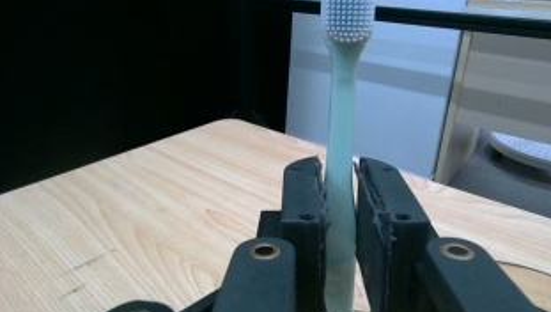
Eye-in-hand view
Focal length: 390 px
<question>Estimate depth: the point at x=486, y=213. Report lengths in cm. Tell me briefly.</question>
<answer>Depth: 33.7 cm.</answer>
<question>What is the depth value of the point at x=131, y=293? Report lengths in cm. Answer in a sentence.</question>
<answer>Its depth is about 25.5 cm.</answer>
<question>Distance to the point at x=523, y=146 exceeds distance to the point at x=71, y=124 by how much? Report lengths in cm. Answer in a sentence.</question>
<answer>The point at x=523, y=146 sits 48.2 cm further back.</answer>
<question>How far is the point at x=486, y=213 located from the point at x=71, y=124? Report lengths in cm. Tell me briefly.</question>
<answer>~127.9 cm</answer>
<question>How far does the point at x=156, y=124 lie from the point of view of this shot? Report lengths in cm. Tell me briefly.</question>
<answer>Somewhere near 152.6 cm.</answer>
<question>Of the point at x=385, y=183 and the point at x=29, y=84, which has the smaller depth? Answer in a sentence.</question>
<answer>The point at x=385, y=183 is nearer the lens.</answer>
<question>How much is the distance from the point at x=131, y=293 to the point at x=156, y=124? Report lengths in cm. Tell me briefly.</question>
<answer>About 133.8 cm apart.</answer>
